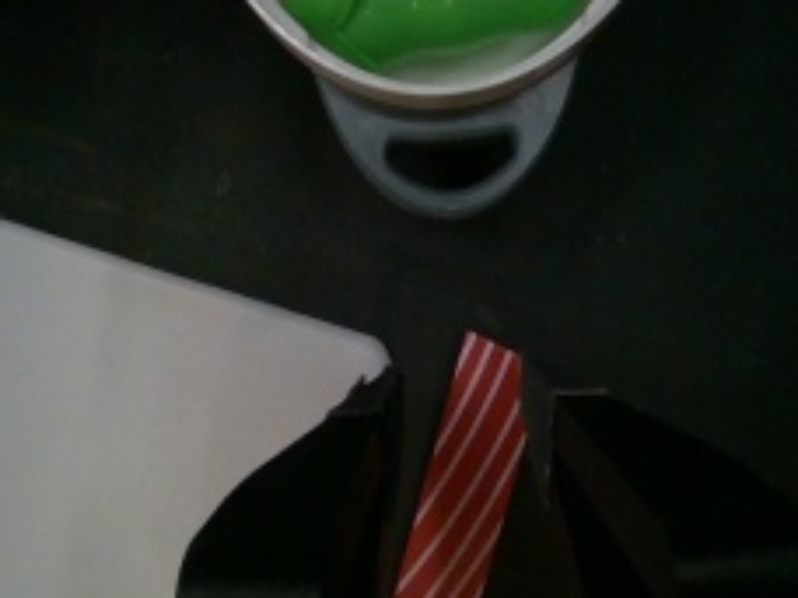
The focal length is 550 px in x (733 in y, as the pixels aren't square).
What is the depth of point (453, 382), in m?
0.162
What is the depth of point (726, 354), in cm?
16.4
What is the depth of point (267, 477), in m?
0.092
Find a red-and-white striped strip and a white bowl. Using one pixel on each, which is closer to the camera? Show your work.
Red-and-white striped strip: pixel (453, 522), depth ~ 16.3 cm
White bowl: pixel (435, 127), depth ~ 12.1 cm
Depths: 12.1 < 16.3
Closer: white bowl
